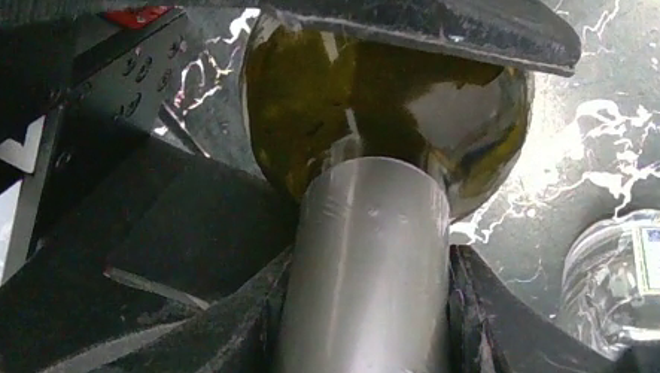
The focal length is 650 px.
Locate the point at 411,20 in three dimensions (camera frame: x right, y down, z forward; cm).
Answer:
(1.3, -2.7, 10.4)

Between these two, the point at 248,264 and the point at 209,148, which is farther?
the point at 209,148

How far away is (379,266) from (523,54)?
0.168 ft

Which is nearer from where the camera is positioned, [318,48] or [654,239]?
[318,48]

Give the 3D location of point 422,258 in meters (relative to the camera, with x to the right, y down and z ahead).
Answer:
(0.016, 0.012, 0.110)

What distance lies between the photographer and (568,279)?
0.329m

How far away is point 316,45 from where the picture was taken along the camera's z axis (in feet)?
0.431

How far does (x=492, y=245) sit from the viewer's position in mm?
366

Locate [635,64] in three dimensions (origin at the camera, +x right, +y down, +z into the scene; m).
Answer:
(0.150, -0.060, 0.301)

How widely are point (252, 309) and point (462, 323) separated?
1.35 inches

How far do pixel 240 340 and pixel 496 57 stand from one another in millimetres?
69

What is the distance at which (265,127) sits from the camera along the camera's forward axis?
14.5 centimetres

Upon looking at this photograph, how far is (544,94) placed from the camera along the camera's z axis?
0.322 m

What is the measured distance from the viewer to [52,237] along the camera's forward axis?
15.4 cm

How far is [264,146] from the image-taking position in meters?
0.148

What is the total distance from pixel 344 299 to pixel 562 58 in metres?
0.068

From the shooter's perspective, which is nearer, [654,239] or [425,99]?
[425,99]

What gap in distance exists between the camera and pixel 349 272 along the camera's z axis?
0.348 ft

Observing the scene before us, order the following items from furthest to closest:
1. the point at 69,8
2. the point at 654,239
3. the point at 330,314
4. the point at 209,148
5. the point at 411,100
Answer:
the point at 209,148, the point at 654,239, the point at 411,100, the point at 330,314, the point at 69,8

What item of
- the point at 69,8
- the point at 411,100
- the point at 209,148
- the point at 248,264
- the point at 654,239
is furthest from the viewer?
the point at 209,148

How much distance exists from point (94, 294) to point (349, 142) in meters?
0.062

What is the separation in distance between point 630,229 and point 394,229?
241 mm

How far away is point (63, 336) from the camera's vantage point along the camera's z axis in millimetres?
131
